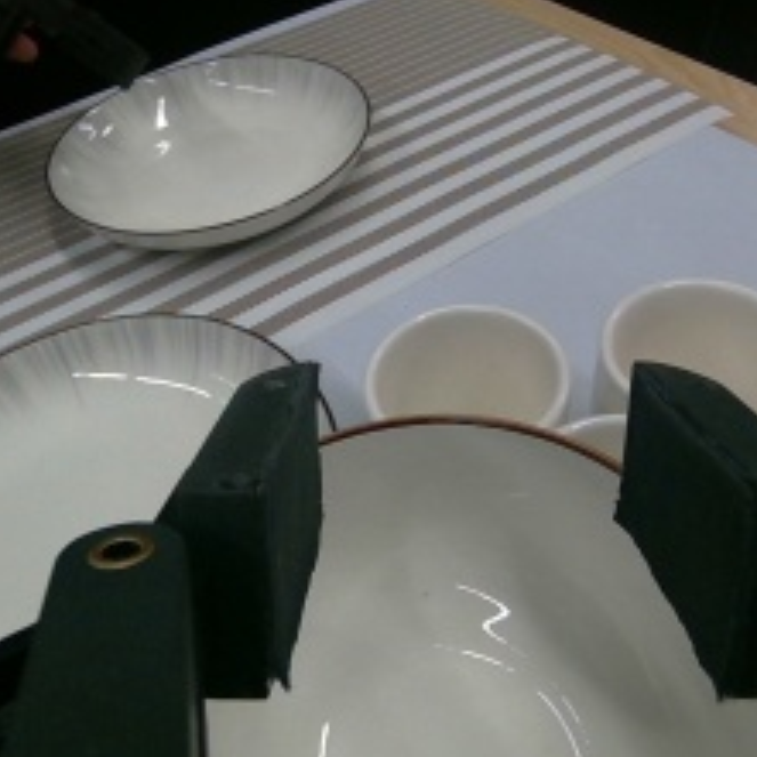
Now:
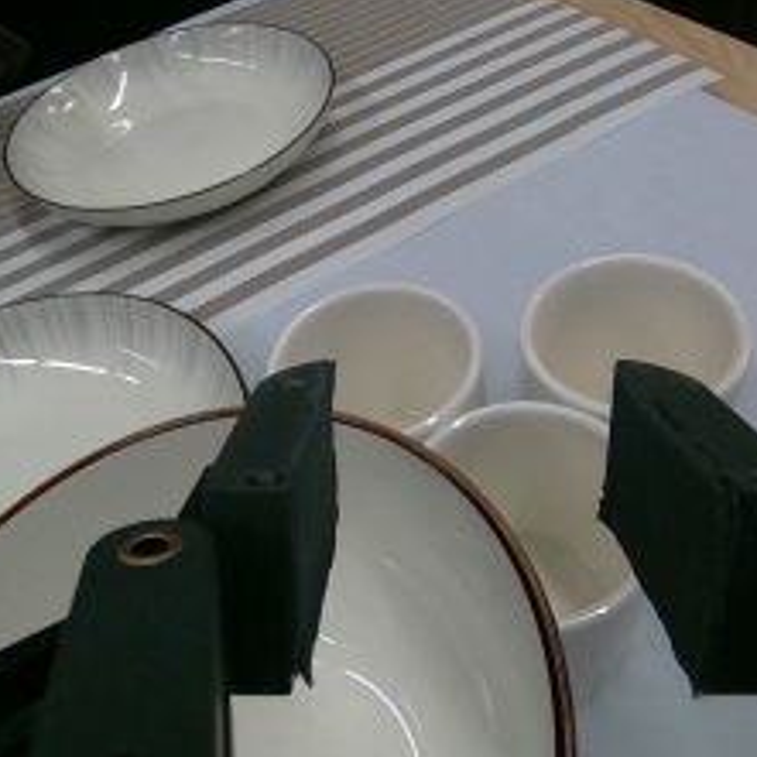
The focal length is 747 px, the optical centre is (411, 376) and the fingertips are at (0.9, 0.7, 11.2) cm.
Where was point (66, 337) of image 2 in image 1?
[132, 356]
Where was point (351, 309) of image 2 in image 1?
[441, 329]
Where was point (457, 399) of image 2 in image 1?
[552, 414]
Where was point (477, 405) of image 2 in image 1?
[573, 419]
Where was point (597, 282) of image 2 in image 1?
[668, 305]
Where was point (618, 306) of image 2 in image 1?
[688, 328]
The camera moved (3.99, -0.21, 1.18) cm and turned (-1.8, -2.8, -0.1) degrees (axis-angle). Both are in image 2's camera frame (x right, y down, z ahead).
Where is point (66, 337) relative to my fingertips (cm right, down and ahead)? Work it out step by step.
Match in image 1: (132, 356)
Lens distortion: small
Corrected for the turn = (132, 356) rotated by (1.8, 2.8, 0.1) degrees = (173, 333)
Disparity in x = 173 - 66 = 107 px
Pixels from centre = 173 - 411 = -238 px
Depth = (focal length · move right - pixels from centre · move ahead) / disparity = (747 · 3.99 - (-238) · 1.18) / 107 = (2980.53 - (-280.84)) / 107 = 3261.37 / 107 = 30.5 cm
Right of the camera = (x - centre x) · depth / focal length = (66 - 411) · 30.5 / 747 = -14.1 cm
Down from the camera = (y - centre y) · depth / focal length = (337 - 376) · 30.5 / 747 = -1.6 cm
Offset = (right, down, depth) - fingertips = (-14.1, -1.6, 30.5) - (0.9, 0.7, 11.2) = (-15.0, -2.3, 19.3) cm
Between the fingers? no
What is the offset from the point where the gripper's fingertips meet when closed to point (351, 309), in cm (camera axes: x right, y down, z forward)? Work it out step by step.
Match in image 1: (441, 329)
Lens distortion: small
Corrected for the turn = (441, 329) rotated by (1.8, 2.8, 0.1) degrees = (478, 305)
Disparity in x = 478 - 351 = 127 px
Pixels from centre = 478 - 411 = 67 px
Depth = (focal length · move right - pixels from centre · move ahead) / disparity = (747 · 3.99 - 67 · 1.18) / 127 = (2980.53 - 79.06) / 127 = 2901.47 / 127 = 22.8 cm
Right of the camera = (x - centre x) · depth / focal length = (351 - 411) · 22.8 / 747 = -1.8 cm
Down from the camera = (y - centre y) · depth / focal length = (309 - 376) · 22.8 / 747 = -2.0 cm
Offset = (right, down, depth) - fingertips = (-1.8, -2.0, 22.8) - (0.9, 0.7, 11.2) = (-2.7, -2.7, 11.6) cm
Between the fingers? no
